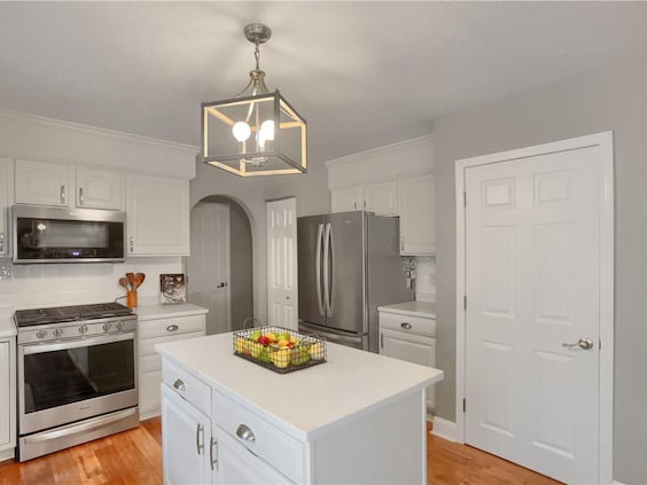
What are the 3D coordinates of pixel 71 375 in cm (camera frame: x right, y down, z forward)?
(-180, 95, 269)

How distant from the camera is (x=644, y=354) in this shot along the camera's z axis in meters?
2.05

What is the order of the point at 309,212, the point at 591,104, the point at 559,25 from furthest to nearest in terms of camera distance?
the point at 309,212
the point at 591,104
the point at 559,25

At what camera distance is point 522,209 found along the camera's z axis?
247cm

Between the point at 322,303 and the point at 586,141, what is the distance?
7.62ft

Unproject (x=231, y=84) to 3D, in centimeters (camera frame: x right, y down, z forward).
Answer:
(-54, -93, 225)

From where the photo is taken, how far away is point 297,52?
1.90 meters

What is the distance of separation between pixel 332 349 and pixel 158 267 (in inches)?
95.8

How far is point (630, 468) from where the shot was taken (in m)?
2.10

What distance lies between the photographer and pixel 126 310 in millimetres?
2979

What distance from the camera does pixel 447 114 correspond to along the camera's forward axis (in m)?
2.82

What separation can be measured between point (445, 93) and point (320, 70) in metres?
0.86

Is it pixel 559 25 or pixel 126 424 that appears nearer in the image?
pixel 559 25

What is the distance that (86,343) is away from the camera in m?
2.73

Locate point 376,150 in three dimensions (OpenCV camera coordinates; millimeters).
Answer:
(514, -891, 3758)

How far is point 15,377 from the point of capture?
2.48 metres

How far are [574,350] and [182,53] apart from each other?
8.80 feet

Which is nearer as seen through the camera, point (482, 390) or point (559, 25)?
point (559, 25)

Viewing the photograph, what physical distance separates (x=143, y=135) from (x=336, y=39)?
7.16 ft

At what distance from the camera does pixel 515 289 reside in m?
2.51

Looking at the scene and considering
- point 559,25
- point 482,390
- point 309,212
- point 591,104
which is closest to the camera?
point 559,25

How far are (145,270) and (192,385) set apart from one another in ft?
7.41

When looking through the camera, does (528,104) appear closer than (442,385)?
Yes
